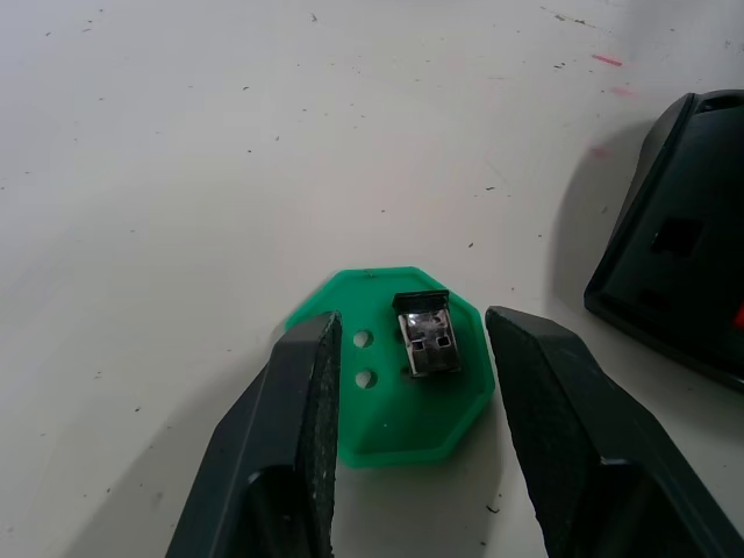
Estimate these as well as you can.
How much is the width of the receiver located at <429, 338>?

About 1.1 cm.

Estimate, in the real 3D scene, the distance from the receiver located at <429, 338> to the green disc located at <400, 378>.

About 1.1 cm.

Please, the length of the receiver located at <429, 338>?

About 1.9 cm.

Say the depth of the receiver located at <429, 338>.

About 10.4 cm.

